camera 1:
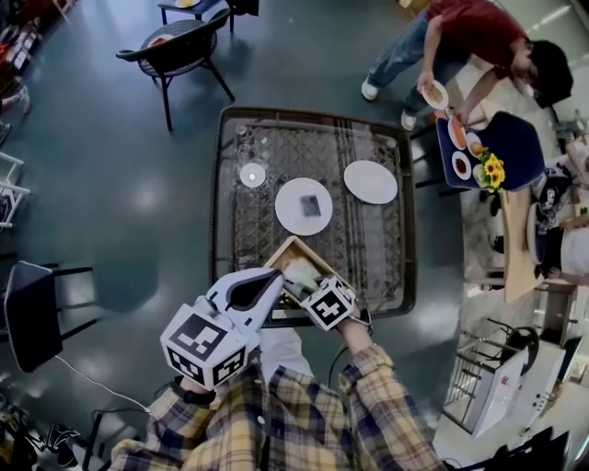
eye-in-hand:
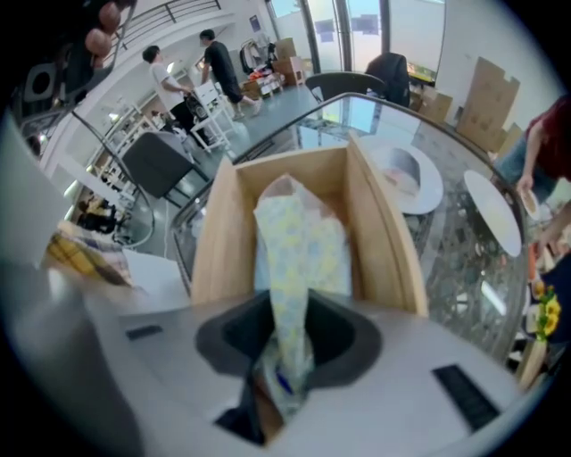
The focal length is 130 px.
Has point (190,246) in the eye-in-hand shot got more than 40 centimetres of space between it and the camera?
No
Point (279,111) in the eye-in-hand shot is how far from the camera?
183.6 centimetres
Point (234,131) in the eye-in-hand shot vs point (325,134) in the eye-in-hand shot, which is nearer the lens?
Point (325,134) in the eye-in-hand shot
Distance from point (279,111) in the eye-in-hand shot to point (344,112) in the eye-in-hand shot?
227.7 centimetres
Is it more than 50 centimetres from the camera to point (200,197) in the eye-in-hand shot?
No
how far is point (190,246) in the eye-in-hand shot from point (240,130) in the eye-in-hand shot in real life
232.6 centimetres
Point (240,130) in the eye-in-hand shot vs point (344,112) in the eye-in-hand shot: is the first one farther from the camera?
Yes
